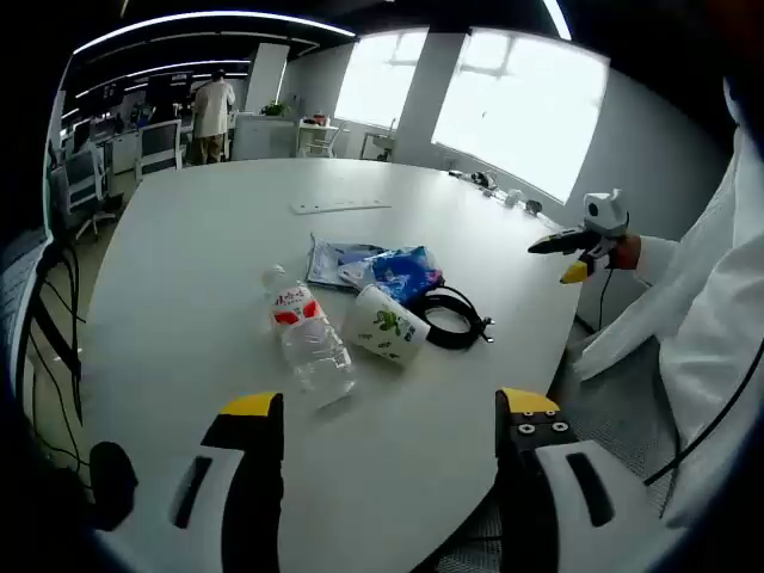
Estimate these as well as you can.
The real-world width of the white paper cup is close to eight centimetres.
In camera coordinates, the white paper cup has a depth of twenty-five centimetres.
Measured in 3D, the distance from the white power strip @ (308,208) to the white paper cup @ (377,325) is forty-two centimetres.
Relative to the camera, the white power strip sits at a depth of fifty-five centimetres.
